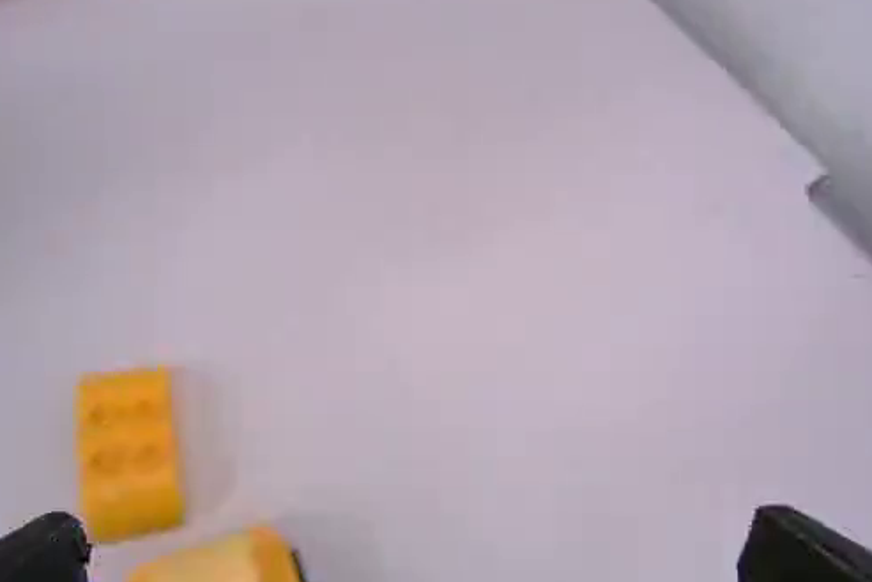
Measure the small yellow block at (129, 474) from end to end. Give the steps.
Real size ≈ 6.0 cm
Edge pixels: (120, 372), (136, 537)
Size in the image = √((136 - 120)² + (537 - 372)²) = 166 px
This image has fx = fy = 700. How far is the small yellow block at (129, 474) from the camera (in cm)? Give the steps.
Depth = focal length · real size / size in the image = 700 · 6.0 / 166 = 25.3 cm
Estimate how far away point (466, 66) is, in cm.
38.6
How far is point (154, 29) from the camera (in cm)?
35.4
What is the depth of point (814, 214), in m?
0.391
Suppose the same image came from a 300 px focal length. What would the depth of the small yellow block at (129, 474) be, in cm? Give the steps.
Depth = focal length · real size / size in the image = 300 · 6.0 / 166 = 10.8 cm
